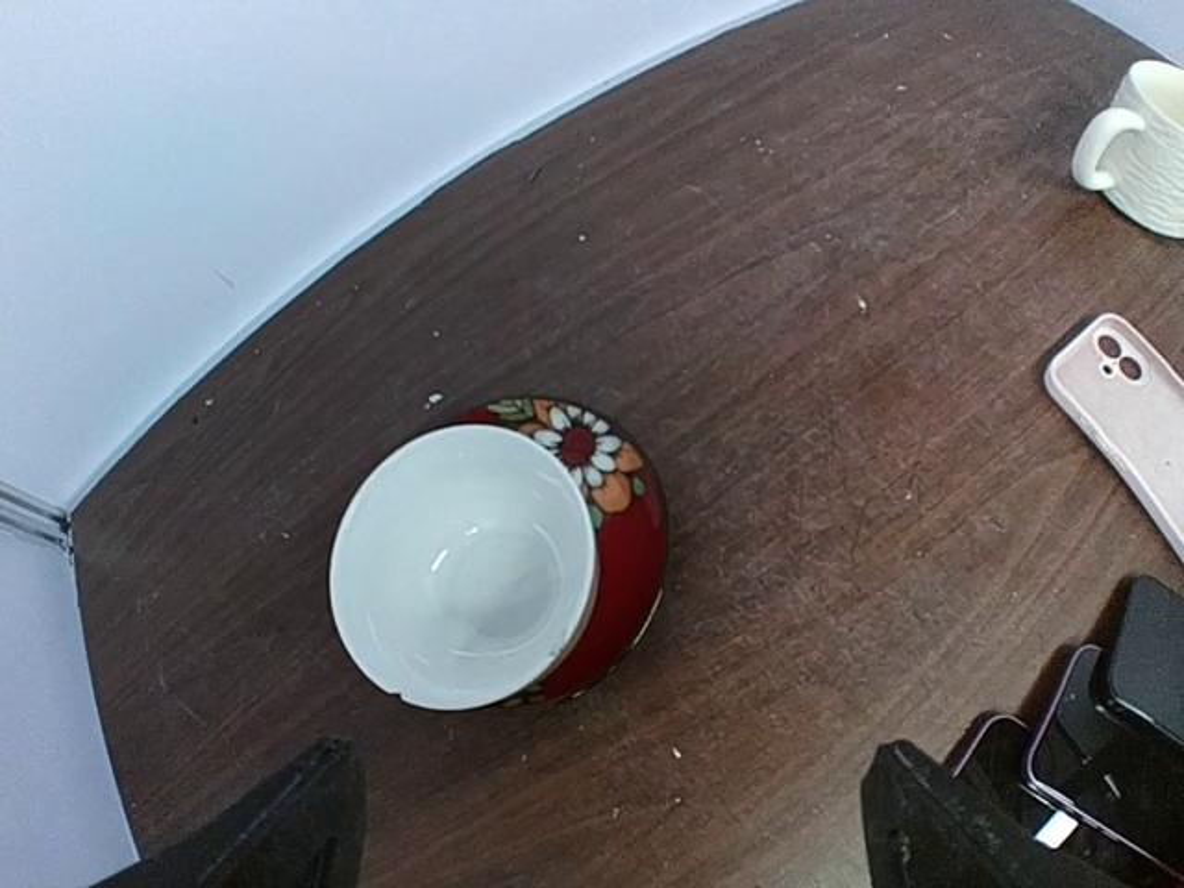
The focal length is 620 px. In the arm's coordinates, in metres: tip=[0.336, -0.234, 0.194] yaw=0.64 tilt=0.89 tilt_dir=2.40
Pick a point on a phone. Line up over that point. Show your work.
Phone: at (1107, 378)
Going straight down, the gripper lands at: (707, 756)
Gap right in the picture ≈ 0.239 m
Gap up in the picture ≈ 0.166 m
Picture right, in the arm's axes = (cos(yaw), sin(yaw)) = (cos(0.64), sin(0.64)) = (0.802, 0.597)
Picture up, in the arm's axes = (-sin(yaw), cos(yaw)) = (-0.597, 0.802)
Move = gap right × picture right + gap up × picture up = 0.239 × (0.802, 0.597) + 0.166 × (-0.597, 0.802) = (0.093, 0.276) m
New position = tip + move = (0.336, -0.234) + (0.093, 0.276) = (0.429, 0.042) m
Distance to move = √(0.093² + 0.276²) = 0.291 m
Lined up to begin with (within 0.02 m)? 0.291 ≥ 0.02, so no
